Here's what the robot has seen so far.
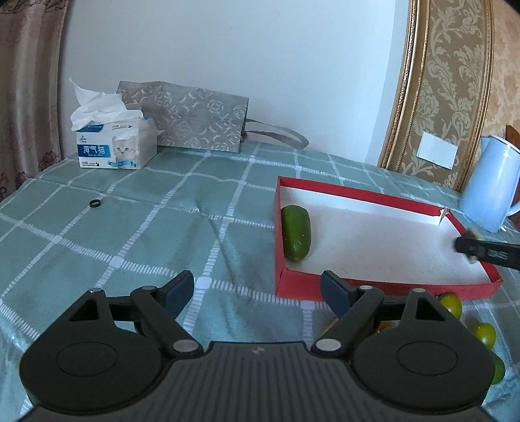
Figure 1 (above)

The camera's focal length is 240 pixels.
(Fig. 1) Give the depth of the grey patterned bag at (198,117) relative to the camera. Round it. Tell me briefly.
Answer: Maybe 0.45 m.
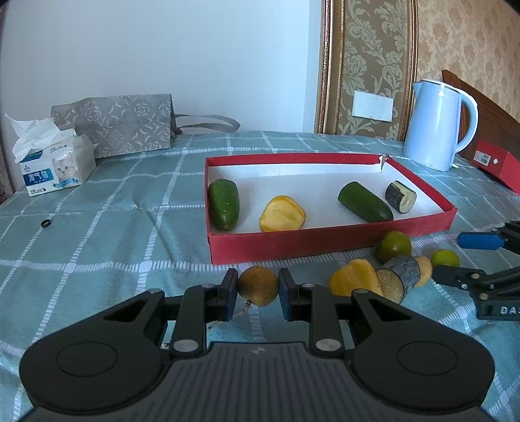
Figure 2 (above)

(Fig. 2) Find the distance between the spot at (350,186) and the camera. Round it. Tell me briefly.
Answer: The depth is 0.29 m.
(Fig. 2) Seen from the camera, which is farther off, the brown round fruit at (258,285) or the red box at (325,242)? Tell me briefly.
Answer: The red box.
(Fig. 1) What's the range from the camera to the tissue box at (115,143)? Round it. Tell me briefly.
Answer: I'd say 0.33 m.
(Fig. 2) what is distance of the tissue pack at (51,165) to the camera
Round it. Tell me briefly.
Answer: Approximately 0.29 m.
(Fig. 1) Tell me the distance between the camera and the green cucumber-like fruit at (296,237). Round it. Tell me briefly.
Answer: I'd say 0.23 m.
